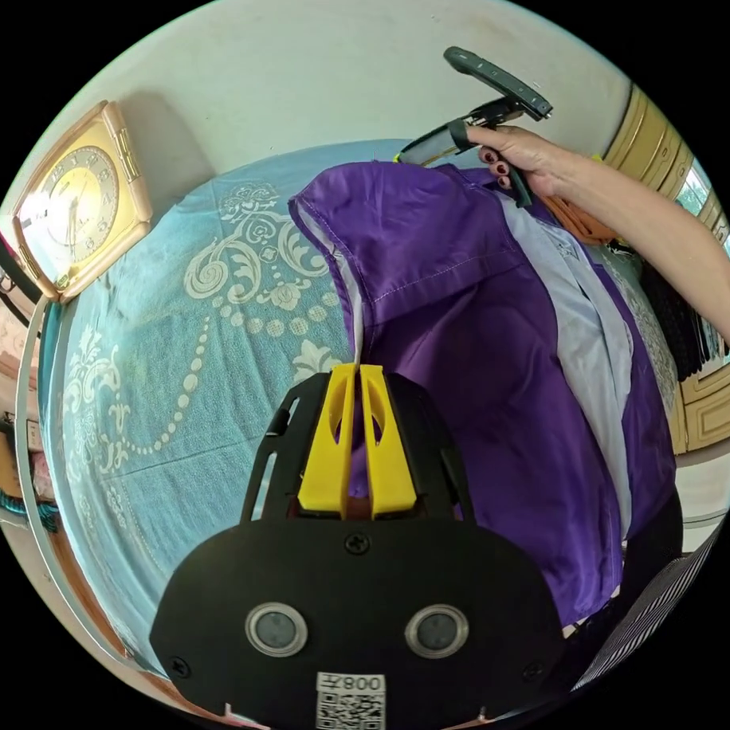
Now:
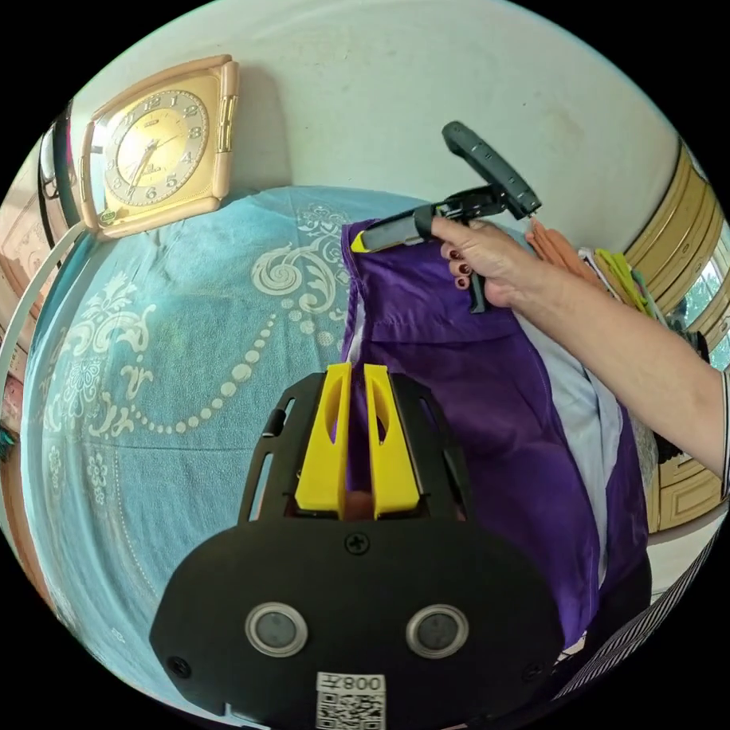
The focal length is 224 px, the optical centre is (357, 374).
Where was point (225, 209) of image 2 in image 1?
[157, 228]
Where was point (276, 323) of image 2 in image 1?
[210, 325]
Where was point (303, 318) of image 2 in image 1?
[232, 311]
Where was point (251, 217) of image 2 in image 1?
[179, 227]
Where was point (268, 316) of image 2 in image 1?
[203, 320]
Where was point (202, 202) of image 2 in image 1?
[134, 230]
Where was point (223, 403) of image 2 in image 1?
[182, 415]
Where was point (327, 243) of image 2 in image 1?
[250, 223]
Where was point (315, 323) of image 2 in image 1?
[244, 312]
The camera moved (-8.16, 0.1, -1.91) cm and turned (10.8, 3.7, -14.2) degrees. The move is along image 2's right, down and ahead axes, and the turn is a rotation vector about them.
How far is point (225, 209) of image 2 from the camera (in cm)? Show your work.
Match in image 1: (157, 228)
Lens distortion: too large to triangulate
Depth ≈ 34.3 cm
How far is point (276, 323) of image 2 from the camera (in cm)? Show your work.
Match in image 1: (210, 325)
Lens distortion: too large to triangulate
Depth ≈ 25.2 cm
